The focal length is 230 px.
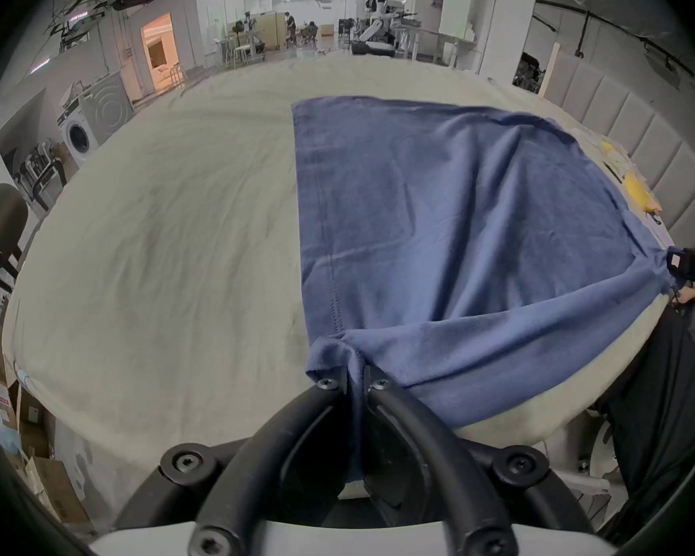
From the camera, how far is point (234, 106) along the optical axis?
319 mm

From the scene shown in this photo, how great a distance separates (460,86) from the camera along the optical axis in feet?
1.46

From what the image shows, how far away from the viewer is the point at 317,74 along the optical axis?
1.393ft

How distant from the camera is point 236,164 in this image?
212 mm

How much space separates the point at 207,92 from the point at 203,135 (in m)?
0.38

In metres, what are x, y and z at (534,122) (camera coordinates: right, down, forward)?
(0.353, -0.291, 0.271)

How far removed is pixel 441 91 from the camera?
0.39 meters

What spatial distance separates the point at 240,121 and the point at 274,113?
0.175ft

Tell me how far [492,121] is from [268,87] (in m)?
0.46

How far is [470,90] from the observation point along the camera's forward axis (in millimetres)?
438

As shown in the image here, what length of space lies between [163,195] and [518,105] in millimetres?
895

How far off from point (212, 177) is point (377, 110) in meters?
0.24

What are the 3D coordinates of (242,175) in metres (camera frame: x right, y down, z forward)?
(-0.106, -0.101, 0.202)

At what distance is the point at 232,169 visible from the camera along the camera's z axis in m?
0.21

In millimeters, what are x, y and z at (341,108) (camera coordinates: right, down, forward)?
(-11, -239, 270)

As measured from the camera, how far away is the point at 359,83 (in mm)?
371

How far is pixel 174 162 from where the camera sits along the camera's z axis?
228mm
